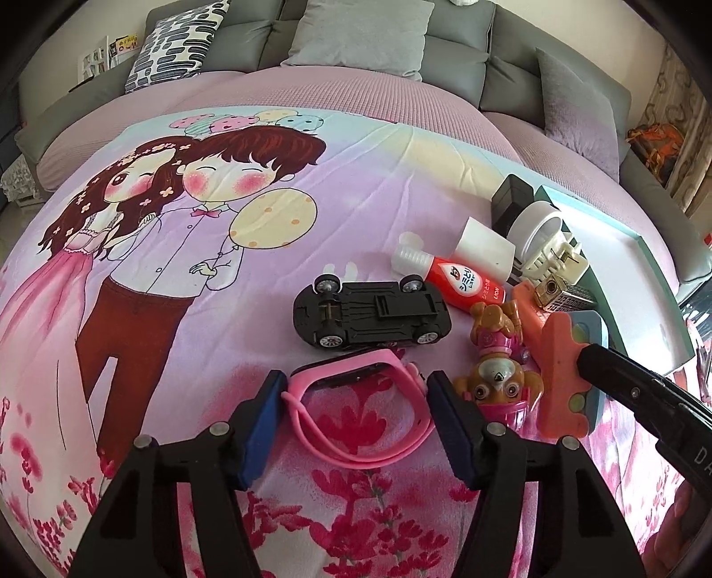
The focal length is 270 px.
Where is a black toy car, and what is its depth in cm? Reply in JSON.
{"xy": [389, 314], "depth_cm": 12.3}
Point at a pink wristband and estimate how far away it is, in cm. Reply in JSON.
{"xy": [406, 378], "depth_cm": 11.7}
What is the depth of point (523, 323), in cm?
15.0
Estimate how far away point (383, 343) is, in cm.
12.1
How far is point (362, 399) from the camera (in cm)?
12.4
